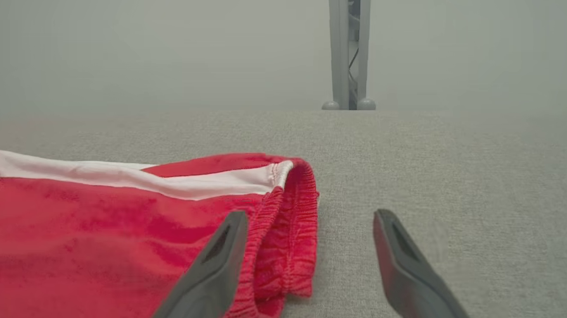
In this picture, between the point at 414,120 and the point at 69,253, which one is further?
the point at 414,120

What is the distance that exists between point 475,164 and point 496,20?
0.42m

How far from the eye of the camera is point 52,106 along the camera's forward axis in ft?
2.64

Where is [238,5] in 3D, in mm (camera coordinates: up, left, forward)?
(278, 81, 603)

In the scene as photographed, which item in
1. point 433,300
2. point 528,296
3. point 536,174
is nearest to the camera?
point 433,300

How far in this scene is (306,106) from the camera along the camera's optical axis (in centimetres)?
69.3

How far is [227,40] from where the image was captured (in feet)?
2.10

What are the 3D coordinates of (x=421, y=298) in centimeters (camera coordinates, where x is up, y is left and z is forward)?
(-3.2, -3.2, 6.7)

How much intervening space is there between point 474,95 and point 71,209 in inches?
26.47

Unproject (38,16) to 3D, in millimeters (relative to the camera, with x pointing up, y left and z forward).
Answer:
(289, 495, 679)

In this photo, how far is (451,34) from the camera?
559 millimetres

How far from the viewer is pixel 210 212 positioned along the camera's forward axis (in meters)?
0.21

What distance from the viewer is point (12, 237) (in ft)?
0.74

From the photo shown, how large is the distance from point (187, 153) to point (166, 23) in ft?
1.43

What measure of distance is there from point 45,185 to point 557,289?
1.225ft

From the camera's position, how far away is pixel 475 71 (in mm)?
582

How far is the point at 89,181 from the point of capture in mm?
259

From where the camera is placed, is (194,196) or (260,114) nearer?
(194,196)

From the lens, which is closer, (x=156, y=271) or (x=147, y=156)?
(x=156, y=271)

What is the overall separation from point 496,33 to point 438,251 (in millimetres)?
526

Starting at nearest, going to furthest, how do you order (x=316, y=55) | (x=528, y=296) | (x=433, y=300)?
(x=433, y=300) → (x=528, y=296) → (x=316, y=55)

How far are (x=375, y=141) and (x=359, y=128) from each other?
0.114 feet

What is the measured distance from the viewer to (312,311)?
16.6 cm
